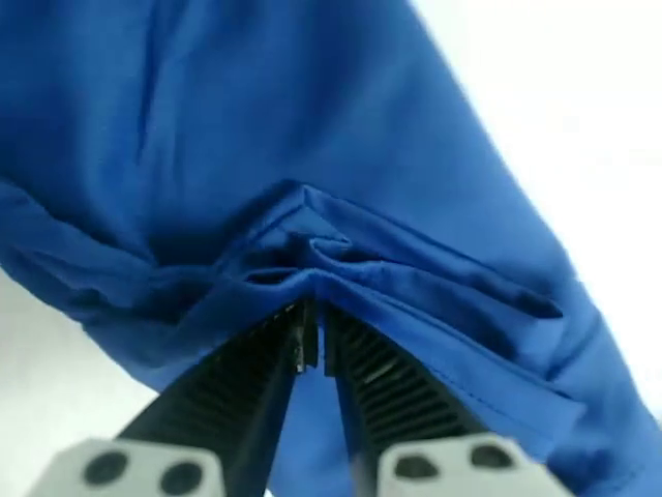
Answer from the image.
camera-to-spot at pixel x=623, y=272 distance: 15.5 cm
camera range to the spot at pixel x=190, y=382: 9.4 cm
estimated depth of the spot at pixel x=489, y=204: 14.0 cm
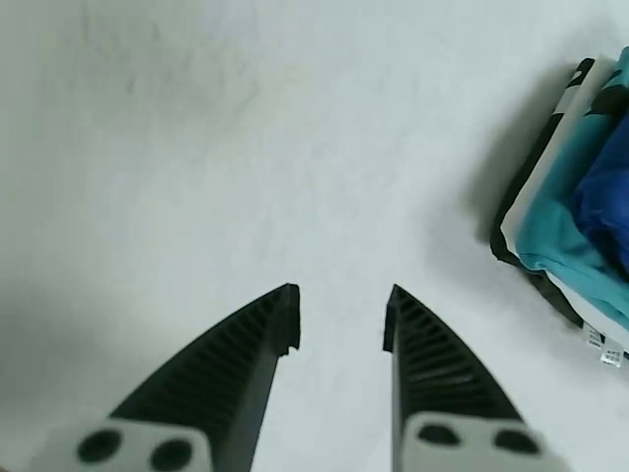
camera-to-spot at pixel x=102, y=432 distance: 7.5 cm
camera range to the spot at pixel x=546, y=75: 28.8 cm
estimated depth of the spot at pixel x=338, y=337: 26.5 cm
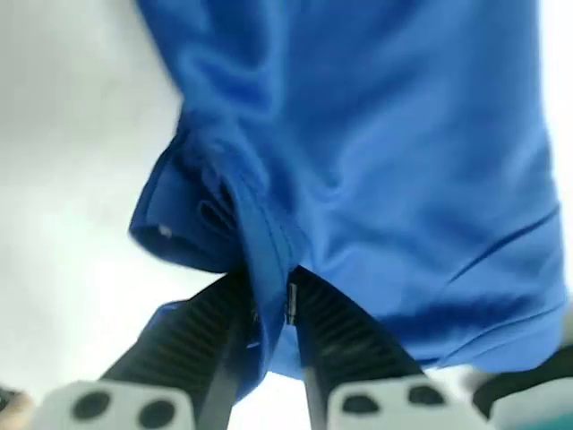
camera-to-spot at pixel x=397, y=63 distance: 14.4 cm
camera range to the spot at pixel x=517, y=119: 15.4 cm
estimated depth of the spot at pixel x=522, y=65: 14.8 cm
